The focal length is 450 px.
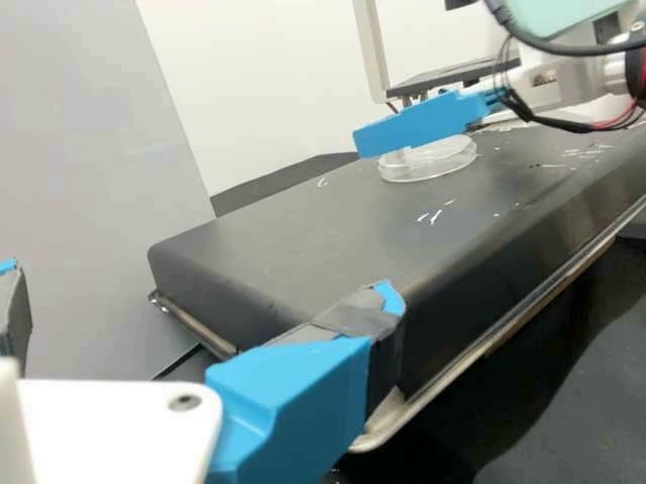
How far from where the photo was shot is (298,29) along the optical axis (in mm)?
1398

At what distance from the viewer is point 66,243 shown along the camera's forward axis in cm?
39.7

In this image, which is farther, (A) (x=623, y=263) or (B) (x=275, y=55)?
(B) (x=275, y=55)

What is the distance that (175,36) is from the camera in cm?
124.0

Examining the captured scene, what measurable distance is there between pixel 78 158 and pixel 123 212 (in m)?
0.059

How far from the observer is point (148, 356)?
0.454m

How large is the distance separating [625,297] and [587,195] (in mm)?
71

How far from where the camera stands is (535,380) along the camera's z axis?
234 mm

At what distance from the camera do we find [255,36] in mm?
1365

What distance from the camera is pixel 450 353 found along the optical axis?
186 millimetres

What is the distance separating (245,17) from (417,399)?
4.598 ft

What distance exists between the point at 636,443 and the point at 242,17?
1411 mm

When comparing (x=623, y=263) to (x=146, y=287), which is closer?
(x=623, y=263)

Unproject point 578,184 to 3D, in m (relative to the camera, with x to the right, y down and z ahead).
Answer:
(0.147, -0.034, 0.260)

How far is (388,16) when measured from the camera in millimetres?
1096

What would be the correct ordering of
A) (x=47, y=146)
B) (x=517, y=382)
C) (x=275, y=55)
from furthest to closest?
1. (x=275, y=55)
2. (x=47, y=146)
3. (x=517, y=382)

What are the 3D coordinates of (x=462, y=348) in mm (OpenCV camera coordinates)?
(60, 44, 190)

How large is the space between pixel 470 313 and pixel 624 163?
0.561ft

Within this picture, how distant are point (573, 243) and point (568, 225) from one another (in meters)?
0.011

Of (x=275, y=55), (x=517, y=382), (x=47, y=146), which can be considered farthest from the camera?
(x=275, y=55)

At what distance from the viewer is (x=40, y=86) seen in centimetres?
38.0

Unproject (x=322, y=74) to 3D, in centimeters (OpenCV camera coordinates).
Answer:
(0.7, -53.9, 144.3)

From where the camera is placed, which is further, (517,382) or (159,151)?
(159,151)
